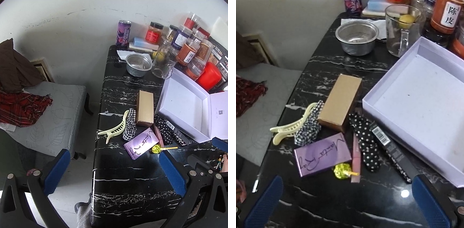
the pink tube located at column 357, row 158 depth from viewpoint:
10 inches
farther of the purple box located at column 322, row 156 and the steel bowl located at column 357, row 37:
the steel bowl
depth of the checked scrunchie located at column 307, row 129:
11 inches
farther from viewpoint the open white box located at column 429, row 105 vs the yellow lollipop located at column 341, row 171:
the open white box
